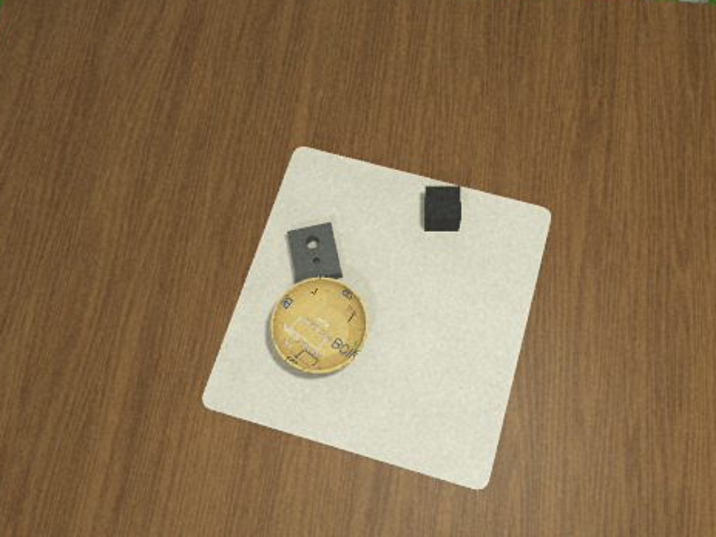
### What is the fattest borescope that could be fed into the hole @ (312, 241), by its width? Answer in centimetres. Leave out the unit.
1.6

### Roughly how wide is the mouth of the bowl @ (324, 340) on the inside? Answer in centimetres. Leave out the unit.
10.2

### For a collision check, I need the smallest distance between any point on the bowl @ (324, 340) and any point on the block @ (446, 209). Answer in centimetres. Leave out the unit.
11.6

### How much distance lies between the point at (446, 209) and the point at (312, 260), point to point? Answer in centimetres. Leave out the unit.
16.5

